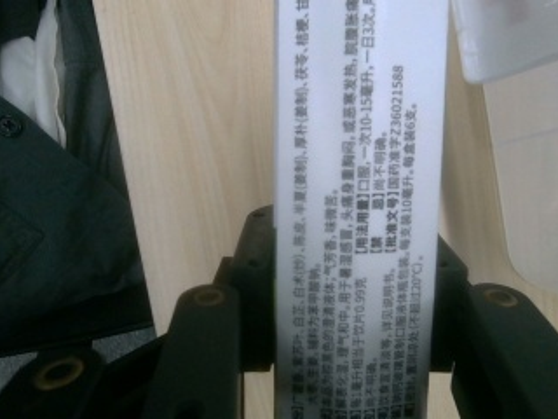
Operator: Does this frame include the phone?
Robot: nope
Operator: Find the real distance, not the image one, between the white box at 361,201 and pixel 224,240. (Unit: metres) Tell me briefly.
Robot: ~0.160 m
